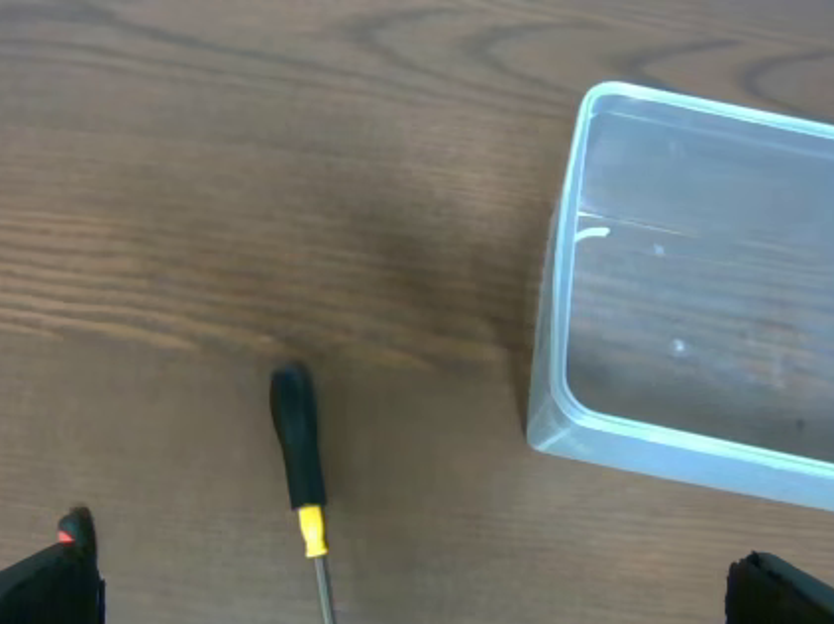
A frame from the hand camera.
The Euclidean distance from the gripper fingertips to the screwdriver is 0.262 m.
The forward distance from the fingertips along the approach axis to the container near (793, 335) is 0.286 m.
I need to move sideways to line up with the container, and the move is 0.230 m to the right.
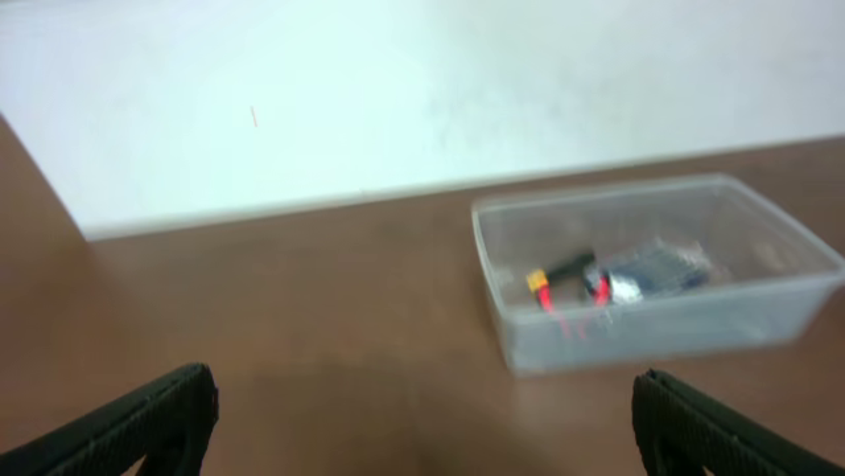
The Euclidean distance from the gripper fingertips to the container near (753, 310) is 0.411 m.
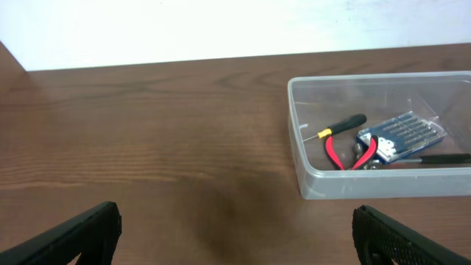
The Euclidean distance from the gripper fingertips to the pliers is 0.343 m.
